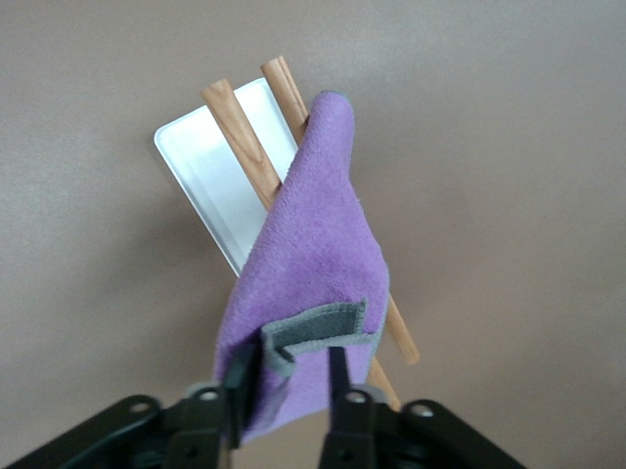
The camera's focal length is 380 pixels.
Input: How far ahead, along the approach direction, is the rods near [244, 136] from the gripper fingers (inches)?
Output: 1.2 in
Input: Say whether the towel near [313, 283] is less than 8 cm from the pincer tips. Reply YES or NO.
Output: YES
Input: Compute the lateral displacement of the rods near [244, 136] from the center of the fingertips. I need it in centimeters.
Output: left: 2.5 cm
